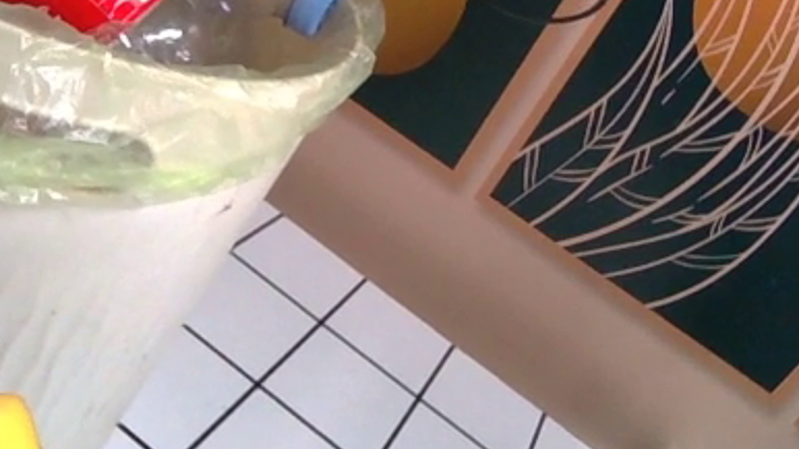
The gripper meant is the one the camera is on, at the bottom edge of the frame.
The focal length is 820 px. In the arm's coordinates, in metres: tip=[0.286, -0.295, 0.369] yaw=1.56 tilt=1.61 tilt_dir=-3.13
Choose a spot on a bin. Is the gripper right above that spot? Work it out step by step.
Bin: at (30, 259)
Spot straight below the gripper: below the picture
Error right in the picture ≈ -0.082 m
Error up in the picture ≈ 0.153 m
Picture right, in the arm's axes = (cos(yaw), sin(yaw)) = (cos(1.56), sin(1.56)) = (0.011, 1.000)
Picture up, in the arm's axes = (-sin(yaw), cos(yaw)) = (-1.000, 0.011)
Move = error right × picture right + error up × picture up = -0.082 × (0.011, 1.000) + 0.153 × (-1.000, 0.011) = (-0.154, -0.080) m
New position = tip + move = (0.286, -0.295) + (-0.154, -0.080) = (0.132, -0.375) m
Length of the move = √((-0.154)² + (-0.080)²) = 0.174 m
Lined up (within 0.02 m)? 0.174 ≥ 0.02, so no
